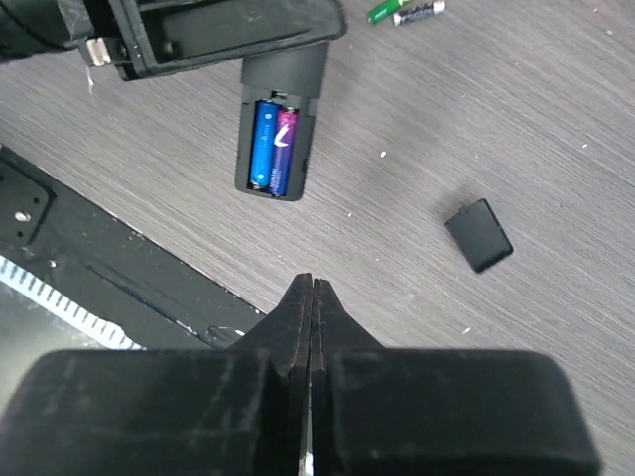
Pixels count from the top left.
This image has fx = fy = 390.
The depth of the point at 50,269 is 39.3 cm.
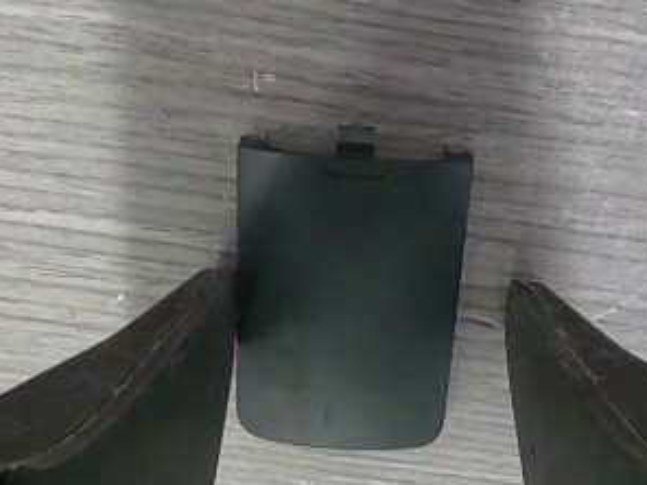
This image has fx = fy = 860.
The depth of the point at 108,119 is 14.2 cm.
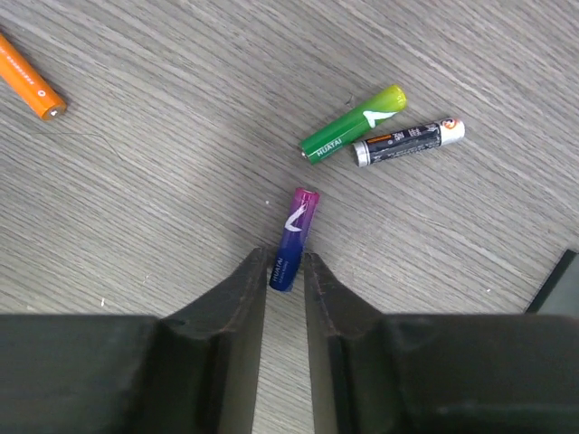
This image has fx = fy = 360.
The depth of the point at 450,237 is 15.2 cm.
